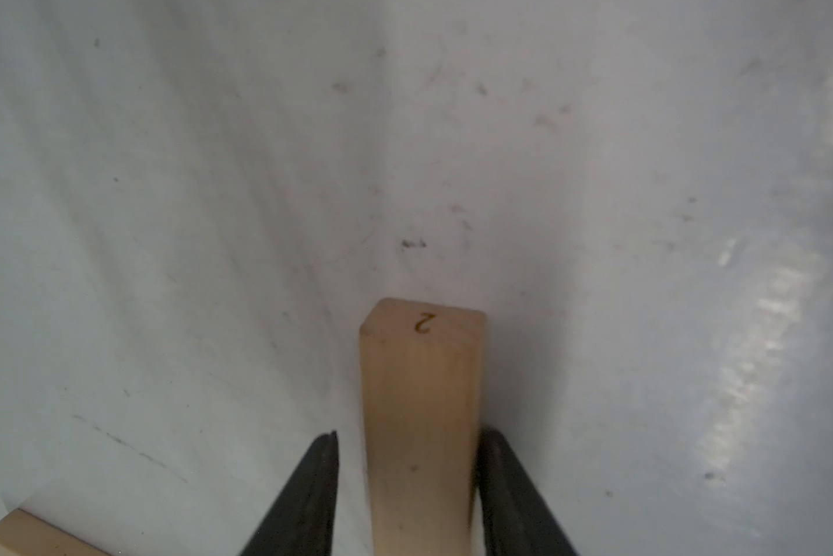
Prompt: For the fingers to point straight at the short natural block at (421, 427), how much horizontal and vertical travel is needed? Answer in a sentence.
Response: To center the short natural block at (421, 427) on the tool axis, the gripper moves 2 mm to the right and 19 mm up.

